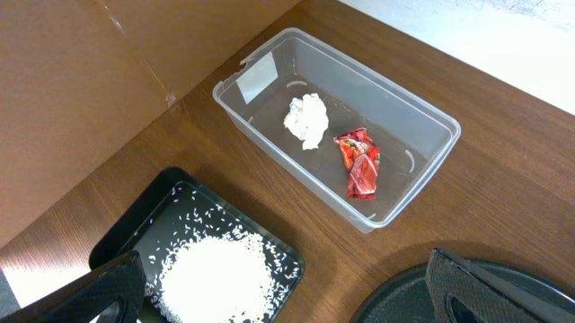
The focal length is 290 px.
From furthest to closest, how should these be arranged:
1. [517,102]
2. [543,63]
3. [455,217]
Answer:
[517,102], [543,63], [455,217]

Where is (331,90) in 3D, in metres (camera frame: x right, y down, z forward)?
(0.076, -0.129, 0.521)

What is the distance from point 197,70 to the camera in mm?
557

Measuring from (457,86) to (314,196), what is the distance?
1.073ft

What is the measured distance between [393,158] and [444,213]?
0.362 feet

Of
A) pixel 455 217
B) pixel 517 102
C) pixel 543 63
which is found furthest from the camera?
pixel 517 102

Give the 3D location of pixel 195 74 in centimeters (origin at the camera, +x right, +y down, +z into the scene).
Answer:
(-18.0, -16.8, 56.0)

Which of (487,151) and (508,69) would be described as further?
(508,69)

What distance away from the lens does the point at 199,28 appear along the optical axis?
19.84 inches

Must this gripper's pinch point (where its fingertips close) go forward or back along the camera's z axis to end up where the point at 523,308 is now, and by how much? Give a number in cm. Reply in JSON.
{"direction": "back", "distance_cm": 3.6}

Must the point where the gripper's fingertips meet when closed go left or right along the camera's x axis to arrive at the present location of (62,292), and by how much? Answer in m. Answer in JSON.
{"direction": "left", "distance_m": 0.050}

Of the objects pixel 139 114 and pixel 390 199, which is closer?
pixel 390 199

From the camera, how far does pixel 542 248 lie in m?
0.39

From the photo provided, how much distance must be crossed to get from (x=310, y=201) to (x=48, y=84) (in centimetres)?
39.4

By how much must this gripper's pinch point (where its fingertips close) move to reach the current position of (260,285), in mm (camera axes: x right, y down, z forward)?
(-38, 136, 304)

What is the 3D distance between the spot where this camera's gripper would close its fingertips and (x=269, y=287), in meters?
0.33

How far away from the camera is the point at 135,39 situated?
0.43 m

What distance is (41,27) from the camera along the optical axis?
0.34 metres

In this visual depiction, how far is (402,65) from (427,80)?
55 mm

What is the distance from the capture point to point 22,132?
15.47 inches

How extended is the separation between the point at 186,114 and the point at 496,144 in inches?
21.10

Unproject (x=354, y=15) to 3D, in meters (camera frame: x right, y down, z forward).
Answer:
(0.140, -0.315, 0.622)

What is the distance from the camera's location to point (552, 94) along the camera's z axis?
469mm

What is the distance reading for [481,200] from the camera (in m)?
0.42

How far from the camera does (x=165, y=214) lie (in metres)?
0.46

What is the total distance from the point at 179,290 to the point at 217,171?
18.8 centimetres

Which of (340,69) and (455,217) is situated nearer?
(455,217)
